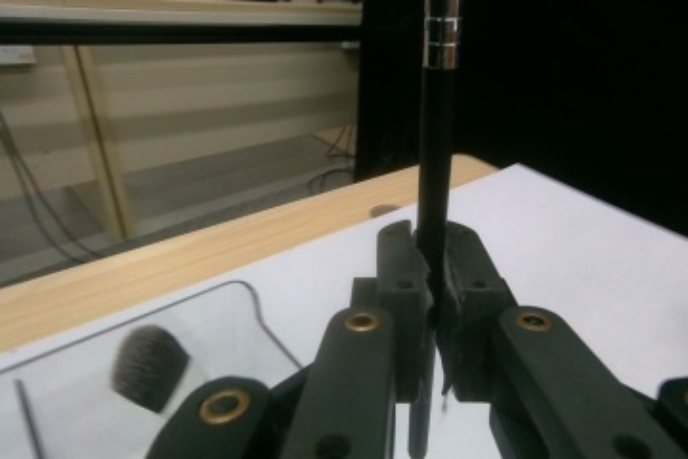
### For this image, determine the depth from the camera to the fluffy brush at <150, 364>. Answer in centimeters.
11.5

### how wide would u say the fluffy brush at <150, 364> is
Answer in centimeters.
1.9

